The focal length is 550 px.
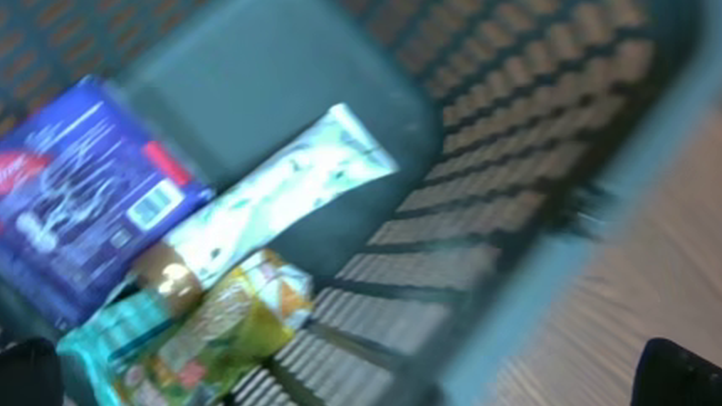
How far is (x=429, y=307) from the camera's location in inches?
9.47

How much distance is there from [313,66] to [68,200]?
0.226 m

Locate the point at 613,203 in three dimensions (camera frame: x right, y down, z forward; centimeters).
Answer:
(9.9, 0.0, 21.7)

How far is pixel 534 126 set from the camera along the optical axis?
338 mm

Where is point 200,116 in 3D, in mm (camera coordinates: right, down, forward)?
(-130, -70, 434)

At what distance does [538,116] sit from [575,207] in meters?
0.142

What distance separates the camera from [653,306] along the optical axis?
1.781 feet

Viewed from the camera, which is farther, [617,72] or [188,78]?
[188,78]

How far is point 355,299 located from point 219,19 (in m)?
0.269

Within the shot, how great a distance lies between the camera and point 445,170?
426mm

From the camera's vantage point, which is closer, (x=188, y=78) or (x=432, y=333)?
(x=432, y=333)

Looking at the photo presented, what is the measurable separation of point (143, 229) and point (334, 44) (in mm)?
233

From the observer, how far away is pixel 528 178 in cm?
28.2

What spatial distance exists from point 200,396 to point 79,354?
9.5 cm

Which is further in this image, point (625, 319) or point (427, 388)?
point (625, 319)

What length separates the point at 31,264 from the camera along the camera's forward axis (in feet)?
1.073

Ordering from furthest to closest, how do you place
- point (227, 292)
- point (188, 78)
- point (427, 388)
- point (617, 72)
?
1. point (188, 78)
2. point (227, 292)
3. point (617, 72)
4. point (427, 388)

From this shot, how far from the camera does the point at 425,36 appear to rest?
0.428 meters

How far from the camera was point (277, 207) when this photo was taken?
1.269 feet

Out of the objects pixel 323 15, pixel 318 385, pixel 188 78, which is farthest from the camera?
pixel 323 15

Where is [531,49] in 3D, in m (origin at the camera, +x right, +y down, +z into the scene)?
(0.113, -0.102, 0.362)

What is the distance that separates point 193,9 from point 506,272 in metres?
0.338

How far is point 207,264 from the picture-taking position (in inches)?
13.97
